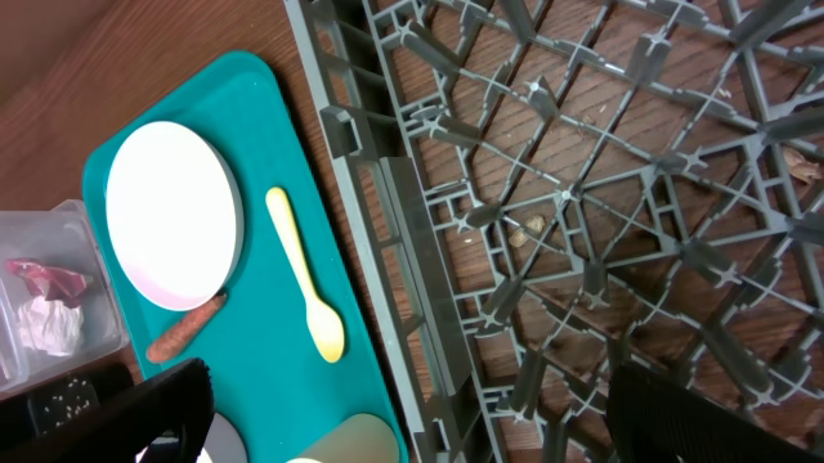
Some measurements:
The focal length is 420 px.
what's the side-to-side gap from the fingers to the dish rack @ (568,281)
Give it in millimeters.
106 millimeters right
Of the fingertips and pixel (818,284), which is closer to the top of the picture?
pixel (818,284)
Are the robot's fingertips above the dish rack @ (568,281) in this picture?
no
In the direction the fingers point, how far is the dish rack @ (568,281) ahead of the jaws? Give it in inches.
6.7 inches
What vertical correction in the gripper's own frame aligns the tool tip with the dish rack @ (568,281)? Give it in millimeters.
76 millimeters down
